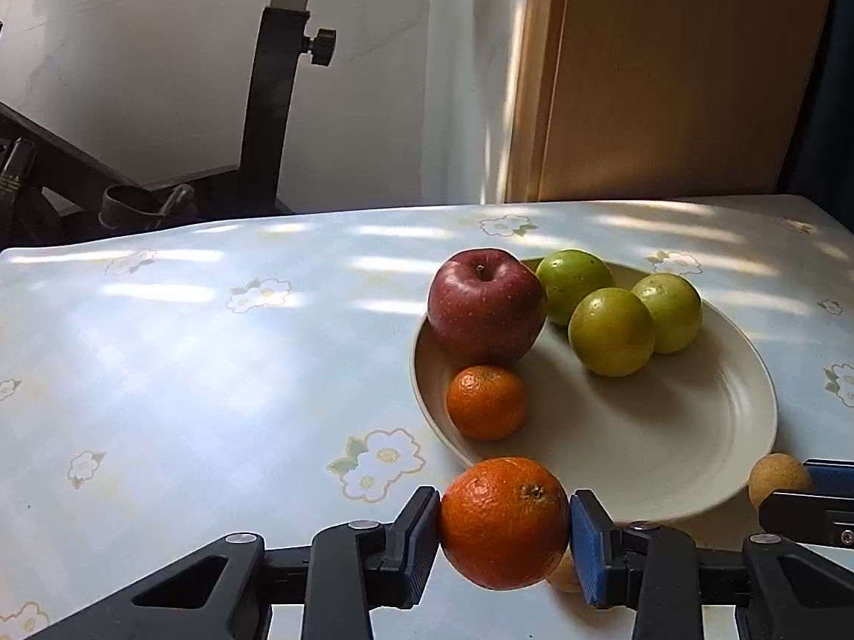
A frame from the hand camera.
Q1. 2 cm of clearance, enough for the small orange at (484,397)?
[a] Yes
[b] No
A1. b

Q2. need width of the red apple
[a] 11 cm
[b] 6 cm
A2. b

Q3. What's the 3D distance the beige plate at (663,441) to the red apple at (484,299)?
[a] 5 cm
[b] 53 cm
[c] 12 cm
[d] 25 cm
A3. c

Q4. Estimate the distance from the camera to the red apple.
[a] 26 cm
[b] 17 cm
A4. a

